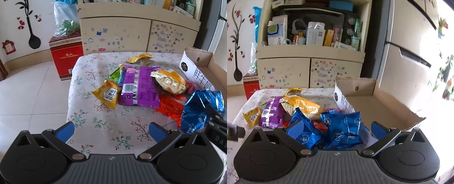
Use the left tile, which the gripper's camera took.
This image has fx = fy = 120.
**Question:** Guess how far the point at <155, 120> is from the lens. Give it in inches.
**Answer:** Roughly 9.3 in from the viewpoint.

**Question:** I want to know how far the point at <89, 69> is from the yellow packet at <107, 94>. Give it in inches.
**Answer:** roughly 5.4 in

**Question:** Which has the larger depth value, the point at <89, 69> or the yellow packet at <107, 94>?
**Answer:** The point at <89, 69> is the farther one.

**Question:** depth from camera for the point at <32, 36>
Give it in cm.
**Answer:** I'd say 71.0 cm.

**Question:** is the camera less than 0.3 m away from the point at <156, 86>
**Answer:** Yes

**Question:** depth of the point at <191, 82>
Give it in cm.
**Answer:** I'd say 27.8 cm.

